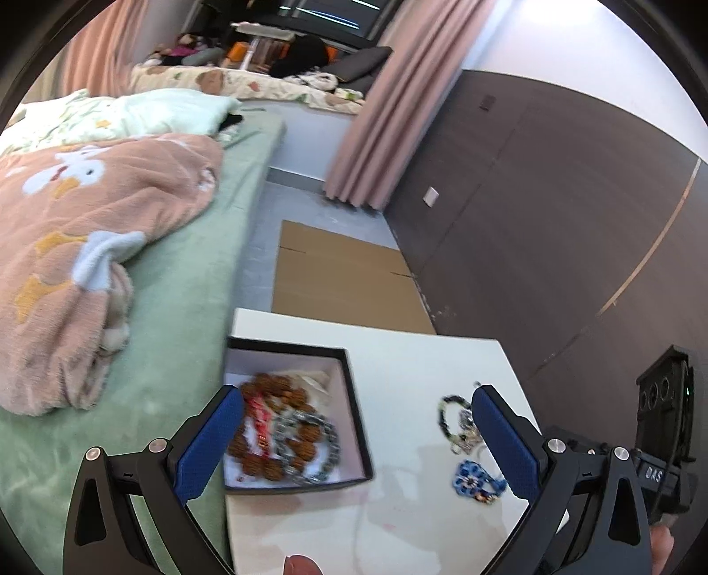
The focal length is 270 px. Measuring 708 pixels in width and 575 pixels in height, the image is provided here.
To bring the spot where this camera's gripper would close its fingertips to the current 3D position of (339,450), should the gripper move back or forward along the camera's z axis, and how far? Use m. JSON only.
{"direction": "forward", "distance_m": 0.082}

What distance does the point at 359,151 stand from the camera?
134.6cm

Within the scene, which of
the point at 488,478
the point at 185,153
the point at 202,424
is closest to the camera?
the point at 202,424

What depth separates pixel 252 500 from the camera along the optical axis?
0.163 m

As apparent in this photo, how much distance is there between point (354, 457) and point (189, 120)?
76.2cm

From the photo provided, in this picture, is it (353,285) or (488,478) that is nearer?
(488,478)

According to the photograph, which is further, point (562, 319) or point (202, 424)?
point (562, 319)

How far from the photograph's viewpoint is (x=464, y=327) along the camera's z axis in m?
0.995

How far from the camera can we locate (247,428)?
0.195 m

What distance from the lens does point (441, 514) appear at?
208 millimetres

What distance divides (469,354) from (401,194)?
144.5 cm

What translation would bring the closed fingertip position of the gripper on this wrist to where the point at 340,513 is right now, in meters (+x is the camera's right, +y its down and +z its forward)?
(-0.013, 0.140, 0.052)

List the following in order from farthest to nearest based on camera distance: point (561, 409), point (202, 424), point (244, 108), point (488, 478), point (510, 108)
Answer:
point (244, 108), point (510, 108), point (561, 409), point (488, 478), point (202, 424)

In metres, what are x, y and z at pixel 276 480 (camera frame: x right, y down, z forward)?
(-0.061, 0.133, 0.174)

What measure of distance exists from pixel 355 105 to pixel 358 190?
531 millimetres

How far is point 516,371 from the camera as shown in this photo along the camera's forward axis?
74.1cm

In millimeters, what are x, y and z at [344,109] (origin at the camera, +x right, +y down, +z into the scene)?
(-64, -1134, 1253)

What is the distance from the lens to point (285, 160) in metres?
1.448

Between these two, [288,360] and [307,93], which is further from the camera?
[307,93]

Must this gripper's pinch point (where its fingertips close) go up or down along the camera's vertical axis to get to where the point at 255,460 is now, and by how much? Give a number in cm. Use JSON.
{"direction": "down", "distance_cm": 8.3}

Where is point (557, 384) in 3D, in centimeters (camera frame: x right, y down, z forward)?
(57.0, 21.7, 59.5)

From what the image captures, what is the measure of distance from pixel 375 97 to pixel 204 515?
1625 millimetres

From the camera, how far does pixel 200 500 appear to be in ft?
0.478

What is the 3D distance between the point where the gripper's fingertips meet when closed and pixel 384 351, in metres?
0.209

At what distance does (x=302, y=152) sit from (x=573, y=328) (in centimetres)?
160.4

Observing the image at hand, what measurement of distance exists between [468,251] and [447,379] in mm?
829

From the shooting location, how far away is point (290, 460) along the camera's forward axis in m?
0.187
